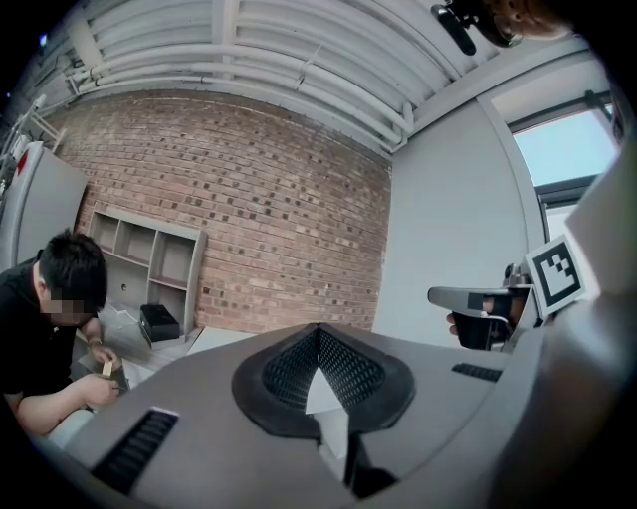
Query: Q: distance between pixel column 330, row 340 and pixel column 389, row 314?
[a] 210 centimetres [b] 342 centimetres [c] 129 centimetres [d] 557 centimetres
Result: [c]
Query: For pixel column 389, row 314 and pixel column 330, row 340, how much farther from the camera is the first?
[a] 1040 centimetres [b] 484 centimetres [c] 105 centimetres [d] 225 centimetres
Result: [c]
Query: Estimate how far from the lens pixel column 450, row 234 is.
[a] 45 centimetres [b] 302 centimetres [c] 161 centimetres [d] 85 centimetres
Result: [d]
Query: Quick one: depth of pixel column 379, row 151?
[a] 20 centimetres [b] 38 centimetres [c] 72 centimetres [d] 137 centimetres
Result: [d]
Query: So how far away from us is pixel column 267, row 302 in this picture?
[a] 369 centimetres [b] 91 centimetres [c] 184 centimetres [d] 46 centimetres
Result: [b]
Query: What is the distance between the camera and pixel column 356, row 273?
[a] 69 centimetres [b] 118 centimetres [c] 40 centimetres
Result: [b]
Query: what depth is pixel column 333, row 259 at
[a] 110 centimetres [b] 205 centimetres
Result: [a]
